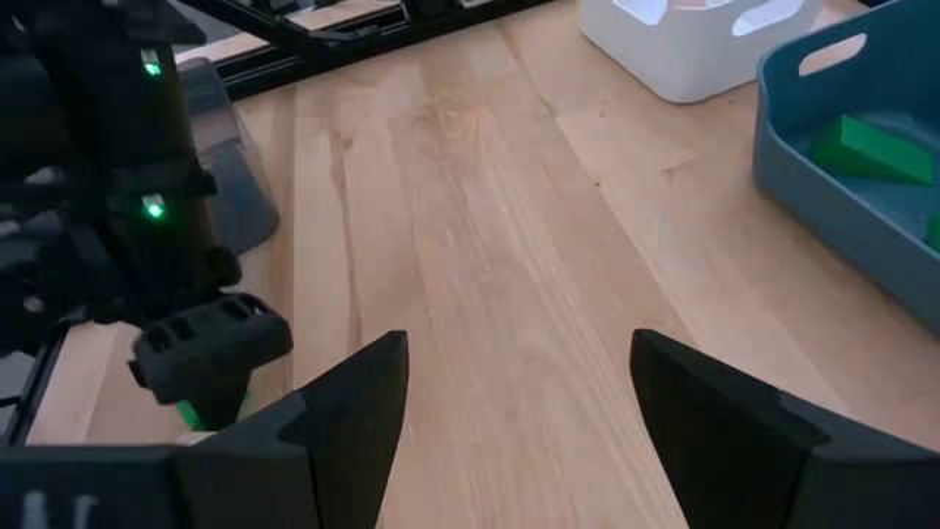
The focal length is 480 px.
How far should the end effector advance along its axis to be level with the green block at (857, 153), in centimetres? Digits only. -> 20.1
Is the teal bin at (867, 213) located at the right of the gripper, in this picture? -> yes
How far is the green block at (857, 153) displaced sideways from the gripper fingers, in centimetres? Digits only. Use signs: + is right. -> +22.6
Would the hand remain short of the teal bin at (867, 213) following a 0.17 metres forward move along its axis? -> no
